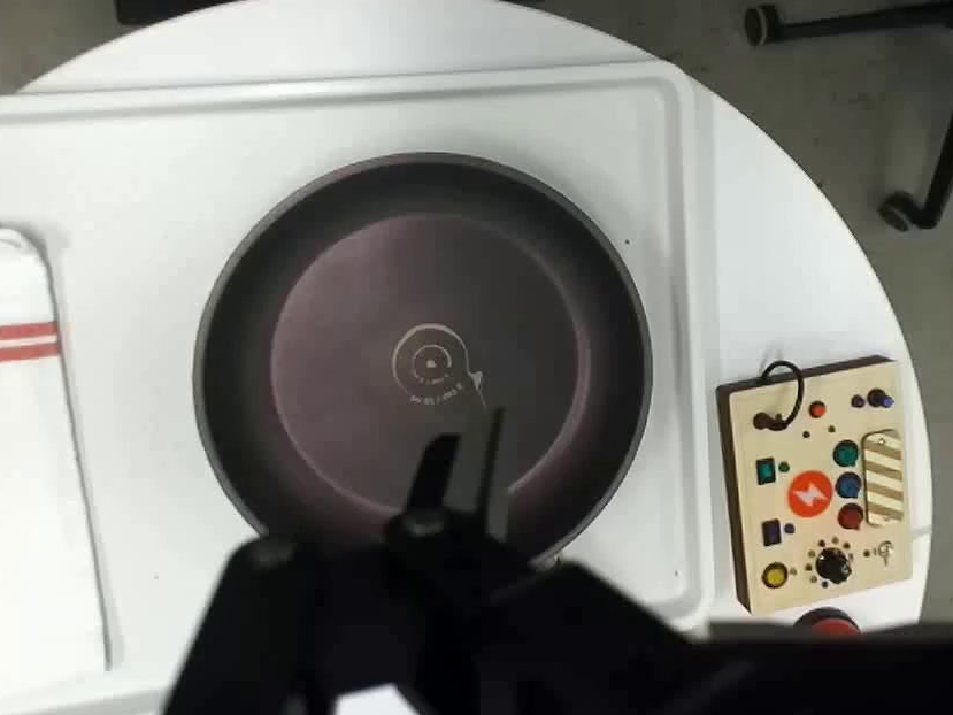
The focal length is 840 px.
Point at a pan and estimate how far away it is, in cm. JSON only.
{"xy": [427, 298], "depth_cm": 60.9}
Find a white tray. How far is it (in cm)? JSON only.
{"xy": [136, 175], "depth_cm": 56.7}
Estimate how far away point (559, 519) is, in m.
0.619
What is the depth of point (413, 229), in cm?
59.6
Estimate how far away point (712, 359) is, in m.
0.658
